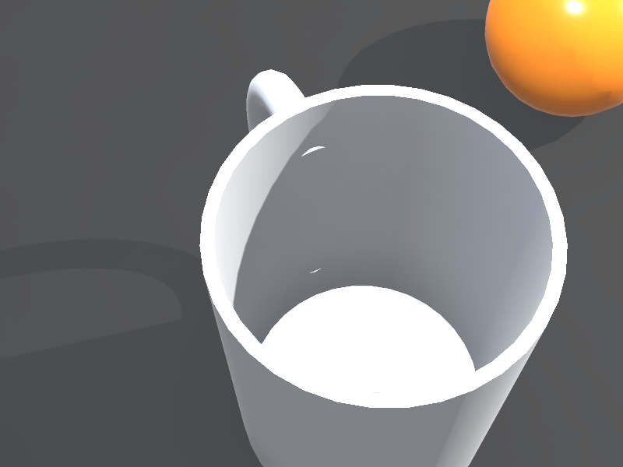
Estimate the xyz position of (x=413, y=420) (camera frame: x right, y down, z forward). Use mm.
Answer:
(21, 38, 184)

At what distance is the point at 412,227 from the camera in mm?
262

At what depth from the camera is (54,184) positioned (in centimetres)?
32.8

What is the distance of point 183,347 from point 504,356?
0.468 ft

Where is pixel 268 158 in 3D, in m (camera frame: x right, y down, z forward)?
(-0.010, -0.018, 0.216)

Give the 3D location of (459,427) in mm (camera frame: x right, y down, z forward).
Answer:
(33, 43, 202)

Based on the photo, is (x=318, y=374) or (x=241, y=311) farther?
(x=318, y=374)

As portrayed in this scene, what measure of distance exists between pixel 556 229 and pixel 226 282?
77 millimetres

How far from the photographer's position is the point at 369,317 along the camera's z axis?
297 mm

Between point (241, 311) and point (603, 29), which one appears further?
point (603, 29)

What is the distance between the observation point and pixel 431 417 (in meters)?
0.185

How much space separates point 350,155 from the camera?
233 mm

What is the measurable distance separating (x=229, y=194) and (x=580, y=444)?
0.482ft

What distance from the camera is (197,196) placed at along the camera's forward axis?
325 mm

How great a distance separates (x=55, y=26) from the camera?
1.192ft

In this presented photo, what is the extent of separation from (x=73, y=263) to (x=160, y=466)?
0.257ft

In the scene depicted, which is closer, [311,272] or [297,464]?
[297,464]

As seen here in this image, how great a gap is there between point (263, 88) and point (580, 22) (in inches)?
4.68

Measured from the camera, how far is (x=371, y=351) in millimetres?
292

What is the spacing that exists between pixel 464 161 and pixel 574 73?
98 millimetres

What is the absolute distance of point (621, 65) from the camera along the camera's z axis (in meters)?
0.298
